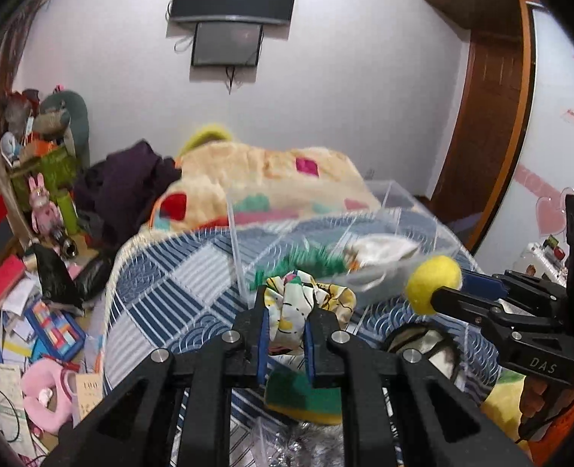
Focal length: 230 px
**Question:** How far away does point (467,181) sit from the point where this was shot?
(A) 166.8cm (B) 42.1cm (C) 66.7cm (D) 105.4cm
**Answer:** A

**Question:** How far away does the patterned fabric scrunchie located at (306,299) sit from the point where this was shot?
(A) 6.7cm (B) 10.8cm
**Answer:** B

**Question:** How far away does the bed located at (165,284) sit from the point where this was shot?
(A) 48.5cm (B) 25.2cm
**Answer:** B

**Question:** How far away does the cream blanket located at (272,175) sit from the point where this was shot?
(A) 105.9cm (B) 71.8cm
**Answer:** B

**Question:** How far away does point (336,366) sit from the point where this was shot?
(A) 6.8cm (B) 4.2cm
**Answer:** A

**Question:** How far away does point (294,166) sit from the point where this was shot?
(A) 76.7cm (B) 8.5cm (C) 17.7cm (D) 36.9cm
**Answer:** A

